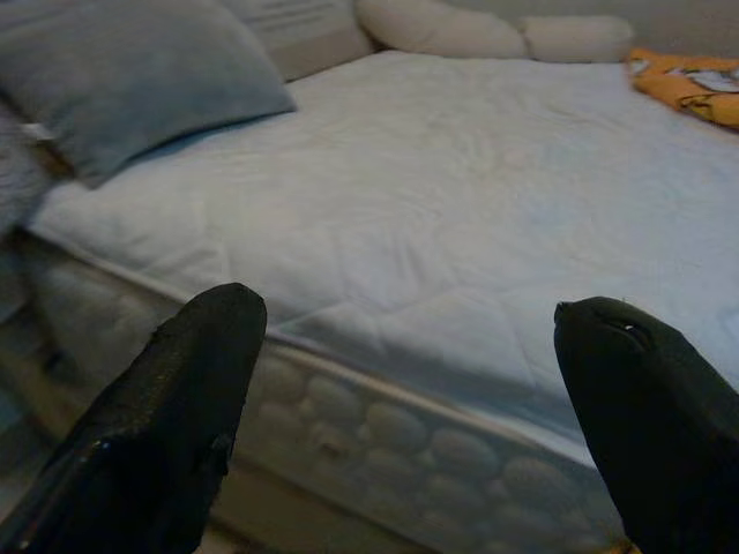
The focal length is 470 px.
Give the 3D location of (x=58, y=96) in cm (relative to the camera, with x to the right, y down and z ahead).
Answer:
(-39.7, -22.9, 58.7)

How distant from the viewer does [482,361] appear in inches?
16.06

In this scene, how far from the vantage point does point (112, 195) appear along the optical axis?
616 mm

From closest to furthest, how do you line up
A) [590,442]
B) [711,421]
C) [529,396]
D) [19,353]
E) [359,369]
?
[711,421] → [590,442] → [529,396] → [359,369] → [19,353]

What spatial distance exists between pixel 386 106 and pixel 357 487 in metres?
0.677

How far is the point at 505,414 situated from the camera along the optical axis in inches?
15.99

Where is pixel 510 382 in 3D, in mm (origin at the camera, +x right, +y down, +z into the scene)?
(115, 88, 399)

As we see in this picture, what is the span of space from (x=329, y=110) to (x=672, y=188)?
58.3 centimetres

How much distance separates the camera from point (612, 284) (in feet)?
1.419

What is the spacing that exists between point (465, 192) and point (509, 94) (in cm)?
49.9

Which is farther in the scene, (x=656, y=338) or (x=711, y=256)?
(x=711, y=256)

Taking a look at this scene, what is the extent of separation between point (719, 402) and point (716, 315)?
41.1 cm

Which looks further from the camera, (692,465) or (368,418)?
(368,418)

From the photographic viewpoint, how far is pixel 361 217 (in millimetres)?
543

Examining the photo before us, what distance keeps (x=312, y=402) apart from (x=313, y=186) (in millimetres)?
272

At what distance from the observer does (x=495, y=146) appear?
2.364ft

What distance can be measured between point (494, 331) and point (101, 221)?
500 millimetres

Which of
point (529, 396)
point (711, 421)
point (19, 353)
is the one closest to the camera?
point (711, 421)

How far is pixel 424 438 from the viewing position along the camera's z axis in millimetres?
448

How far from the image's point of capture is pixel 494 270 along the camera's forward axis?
1.496ft

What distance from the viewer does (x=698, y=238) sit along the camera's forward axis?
493mm

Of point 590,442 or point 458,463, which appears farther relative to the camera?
point 458,463

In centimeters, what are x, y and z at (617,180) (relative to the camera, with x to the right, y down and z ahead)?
(31.6, -12.8, 61.2)
